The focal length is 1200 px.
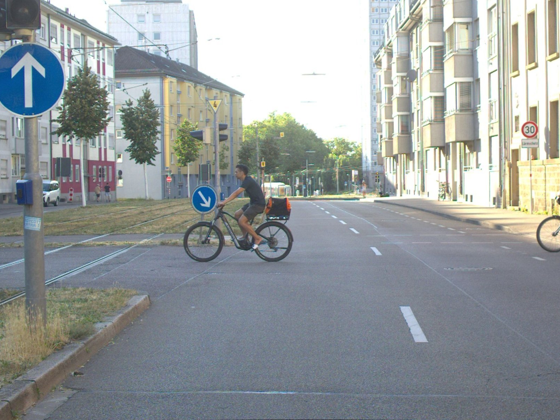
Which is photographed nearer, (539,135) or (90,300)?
(90,300)

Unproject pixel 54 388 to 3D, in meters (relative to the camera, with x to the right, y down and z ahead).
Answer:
(-1.57, 1.23, 8.35)

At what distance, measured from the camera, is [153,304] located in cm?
1354

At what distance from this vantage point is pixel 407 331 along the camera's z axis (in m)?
11.9

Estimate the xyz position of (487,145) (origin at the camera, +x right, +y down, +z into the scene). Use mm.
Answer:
(9589, -2972, 55207)

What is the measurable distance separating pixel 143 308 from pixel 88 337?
2.73 m

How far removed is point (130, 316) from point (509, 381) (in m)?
4.31

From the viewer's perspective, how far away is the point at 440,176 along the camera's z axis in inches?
2907

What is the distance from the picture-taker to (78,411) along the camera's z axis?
7844 millimetres

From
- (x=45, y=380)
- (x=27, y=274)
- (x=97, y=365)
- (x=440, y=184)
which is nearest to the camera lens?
(x=45, y=380)

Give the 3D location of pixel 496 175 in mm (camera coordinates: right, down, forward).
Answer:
(9551, -1503, 52833)

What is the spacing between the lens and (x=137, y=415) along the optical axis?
7.65 meters

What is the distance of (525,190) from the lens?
1849 inches

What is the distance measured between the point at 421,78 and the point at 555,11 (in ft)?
126

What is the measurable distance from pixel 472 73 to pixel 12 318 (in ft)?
150

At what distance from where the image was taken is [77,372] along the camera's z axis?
9291 millimetres

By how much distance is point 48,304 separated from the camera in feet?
43.4

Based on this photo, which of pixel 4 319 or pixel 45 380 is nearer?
pixel 45 380

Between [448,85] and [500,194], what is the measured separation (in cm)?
1505

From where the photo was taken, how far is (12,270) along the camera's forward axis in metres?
19.2

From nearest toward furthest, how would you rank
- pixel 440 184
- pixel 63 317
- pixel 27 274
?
pixel 63 317 < pixel 27 274 < pixel 440 184

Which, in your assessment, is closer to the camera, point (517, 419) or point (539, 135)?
point (517, 419)

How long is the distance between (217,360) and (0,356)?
1.81 metres
